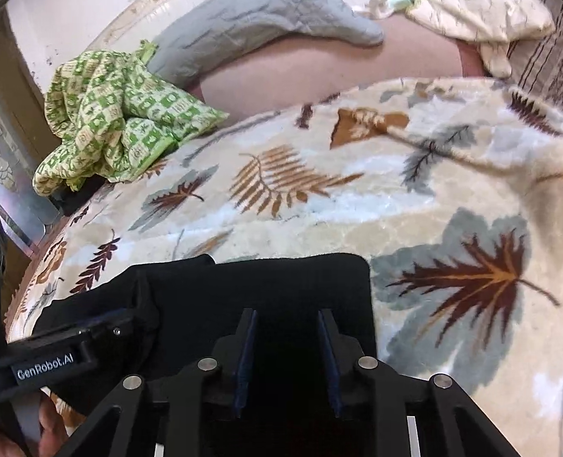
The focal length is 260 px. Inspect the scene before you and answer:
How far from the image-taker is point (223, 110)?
571 millimetres

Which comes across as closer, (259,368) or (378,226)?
(259,368)

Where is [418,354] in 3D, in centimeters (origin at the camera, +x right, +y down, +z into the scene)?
(7.9, 7.1, 11.8)

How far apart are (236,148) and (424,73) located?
0.43m

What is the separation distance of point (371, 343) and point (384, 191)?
0.16 meters

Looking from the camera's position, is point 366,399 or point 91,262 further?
point 91,262

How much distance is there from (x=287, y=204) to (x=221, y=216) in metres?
0.08

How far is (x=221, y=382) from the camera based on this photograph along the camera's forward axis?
0.07m

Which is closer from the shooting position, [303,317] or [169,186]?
[303,317]

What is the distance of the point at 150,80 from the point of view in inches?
20.05

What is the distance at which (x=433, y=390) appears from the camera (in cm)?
5.8

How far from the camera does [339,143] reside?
31.8 cm

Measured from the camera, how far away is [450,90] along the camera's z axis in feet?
1.16

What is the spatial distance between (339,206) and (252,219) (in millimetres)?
88

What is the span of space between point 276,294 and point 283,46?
55.1cm

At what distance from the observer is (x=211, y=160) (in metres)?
0.42

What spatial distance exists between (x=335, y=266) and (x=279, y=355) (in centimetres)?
6.0

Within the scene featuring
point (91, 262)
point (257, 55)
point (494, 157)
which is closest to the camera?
point (494, 157)

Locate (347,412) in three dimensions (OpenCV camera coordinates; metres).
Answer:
(0.021, 0.057, 0.062)

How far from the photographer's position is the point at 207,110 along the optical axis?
0.51 meters

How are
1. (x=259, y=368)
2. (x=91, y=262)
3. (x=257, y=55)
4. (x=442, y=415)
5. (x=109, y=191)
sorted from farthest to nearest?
(x=109, y=191), (x=257, y=55), (x=91, y=262), (x=259, y=368), (x=442, y=415)

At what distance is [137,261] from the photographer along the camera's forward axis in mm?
281

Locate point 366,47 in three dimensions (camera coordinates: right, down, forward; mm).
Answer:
(175, -391, 419)
